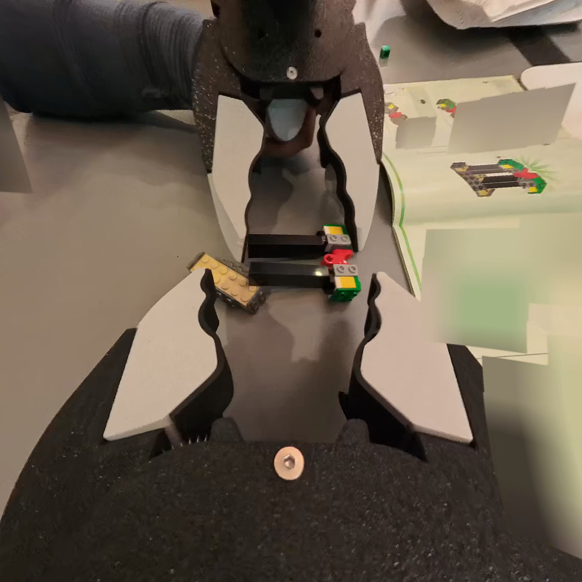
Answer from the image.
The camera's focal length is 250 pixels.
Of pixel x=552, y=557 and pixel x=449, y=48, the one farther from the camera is pixel x=449, y=48.
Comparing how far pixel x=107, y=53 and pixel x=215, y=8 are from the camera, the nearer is pixel x=215, y=8.
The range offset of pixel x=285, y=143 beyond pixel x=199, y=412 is 12.7 centimetres.
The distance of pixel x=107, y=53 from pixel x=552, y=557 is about 34.5 centimetres.
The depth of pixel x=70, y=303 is 17.6 centimetres.
